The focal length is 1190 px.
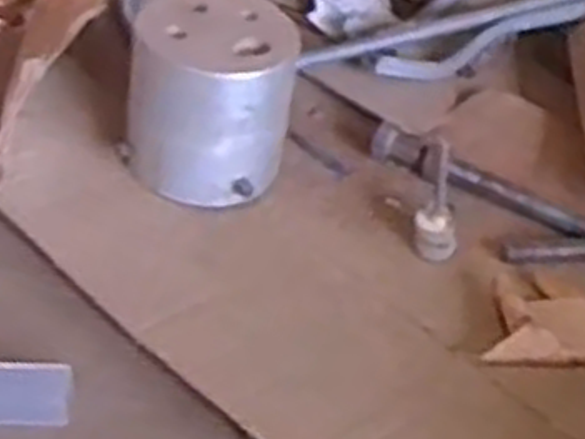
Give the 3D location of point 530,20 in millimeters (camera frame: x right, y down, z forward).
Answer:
(86, -72, 432)

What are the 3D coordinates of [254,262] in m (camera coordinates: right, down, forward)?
(-0.011, 0.013, 0.355)

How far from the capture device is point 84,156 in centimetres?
37.4

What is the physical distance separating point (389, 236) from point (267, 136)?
49 mm

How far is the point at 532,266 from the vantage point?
359 mm

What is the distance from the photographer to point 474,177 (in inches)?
14.89

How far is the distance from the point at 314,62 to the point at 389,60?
2.6 centimetres

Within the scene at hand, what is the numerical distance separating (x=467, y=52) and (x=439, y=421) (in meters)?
0.16

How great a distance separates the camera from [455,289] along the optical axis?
0.36 metres

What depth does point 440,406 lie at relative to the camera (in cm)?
32.0

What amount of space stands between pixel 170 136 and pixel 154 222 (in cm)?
2.7

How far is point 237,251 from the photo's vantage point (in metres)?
0.36

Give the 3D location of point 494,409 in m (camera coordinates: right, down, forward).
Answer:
(0.055, 0.052, 0.324)

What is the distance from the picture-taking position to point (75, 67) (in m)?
0.39

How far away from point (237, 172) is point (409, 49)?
0.314ft

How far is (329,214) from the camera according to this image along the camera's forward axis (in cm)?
37.5

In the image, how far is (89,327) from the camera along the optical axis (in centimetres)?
33.8

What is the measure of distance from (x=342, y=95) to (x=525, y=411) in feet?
0.46
